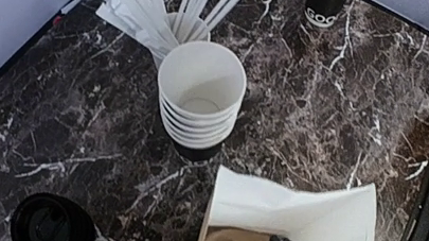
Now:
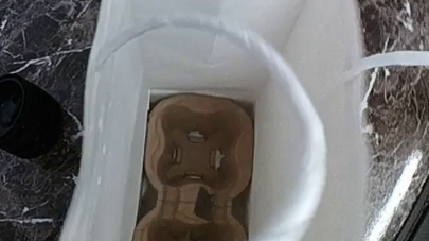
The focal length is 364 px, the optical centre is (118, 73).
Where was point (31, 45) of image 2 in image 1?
[41, 148]
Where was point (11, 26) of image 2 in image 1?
[18, 125]
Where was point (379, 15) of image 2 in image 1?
[354, 133]
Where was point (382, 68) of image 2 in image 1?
[356, 179]
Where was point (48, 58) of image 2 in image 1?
[61, 164]
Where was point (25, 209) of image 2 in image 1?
out of view
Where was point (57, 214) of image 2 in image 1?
out of view
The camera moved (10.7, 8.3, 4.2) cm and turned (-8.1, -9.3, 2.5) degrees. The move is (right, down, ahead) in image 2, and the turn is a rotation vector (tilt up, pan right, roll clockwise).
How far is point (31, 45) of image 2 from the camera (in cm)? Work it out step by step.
Match in image 1: (41, 148)
Lens distortion: small
With the camera's turn undone = (41, 148) rotated by (8.1, 9.3, -2.5) degrees = (104, 96)
Disparity in x = 104 − 31 = 73 px
Pixels from centre = 104 − 118 = -14 px
Depth = (focal length × move right − pixels from centre × move ahead) ÷ disparity = (364 × 10.7 − (-14) × 4.2) ÷ 73 = (3894.8 − (-58.8)) ÷ 73 = 3953.6 ÷ 73 = 54.2 cm
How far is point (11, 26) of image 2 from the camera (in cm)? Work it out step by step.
Match in image 1: (18, 125)
Lens distortion: small
With the camera's turn undone = (18, 125) rotated by (8.1, 9.3, -2.5) degrees = (81, 75)
Disparity in x = 81 − 11 = 70 px
Pixels from centre = 81 − 118 = -37 px
Depth = (focal length × move right − pixels from centre × move ahead) ÷ disparity = (364 × 10.7 − (-37) × 4.2) ÷ 70 = (3894.8 − (-155.4)) ÷ 70 = 4050.2 ÷ 70 = 57.9 cm
